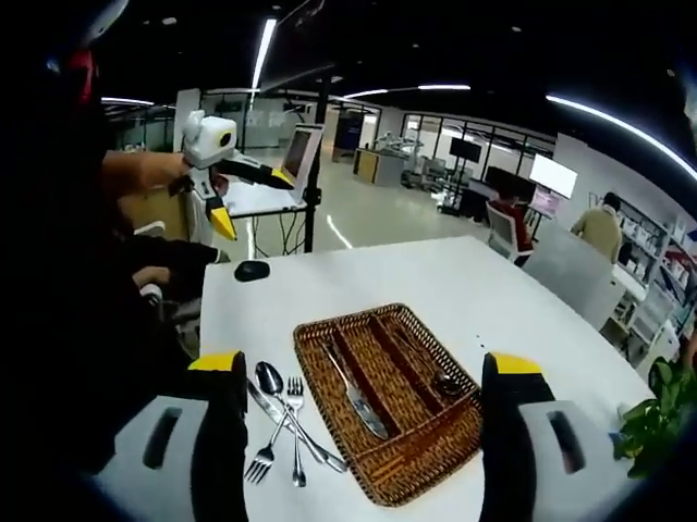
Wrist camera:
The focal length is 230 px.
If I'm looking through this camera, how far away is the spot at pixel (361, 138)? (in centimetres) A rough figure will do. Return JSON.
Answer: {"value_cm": 644}
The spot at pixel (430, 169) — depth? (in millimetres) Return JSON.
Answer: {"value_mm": 5880}
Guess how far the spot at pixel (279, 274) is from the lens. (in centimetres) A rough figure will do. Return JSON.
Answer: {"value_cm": 60}
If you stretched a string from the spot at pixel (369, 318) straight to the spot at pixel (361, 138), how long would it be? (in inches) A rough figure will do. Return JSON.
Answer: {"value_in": 276}
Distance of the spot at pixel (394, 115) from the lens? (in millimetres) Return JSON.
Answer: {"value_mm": 6147}
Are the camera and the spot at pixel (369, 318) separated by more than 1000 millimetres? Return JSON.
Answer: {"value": false}
